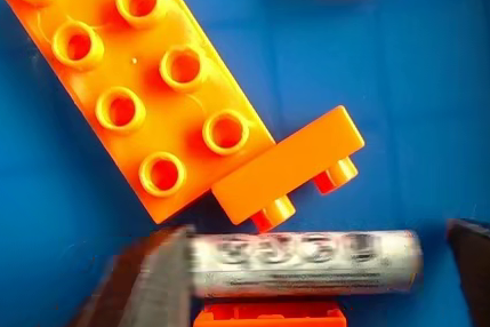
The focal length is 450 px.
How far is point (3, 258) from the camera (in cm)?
10.9
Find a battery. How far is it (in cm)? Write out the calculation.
Location: (303, 262)
Edges: (305, 232), (307, 295)
Size in the image = sqrt((307 - 305)**2 + (295 - 232)**2) = 63 px
True size ~ 1.4 cm
Depth = focal length * true size / size in the image = 450 * 1.4 / 63 = 10.0 cm
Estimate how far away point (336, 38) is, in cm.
10.7
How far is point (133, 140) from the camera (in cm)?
9.5
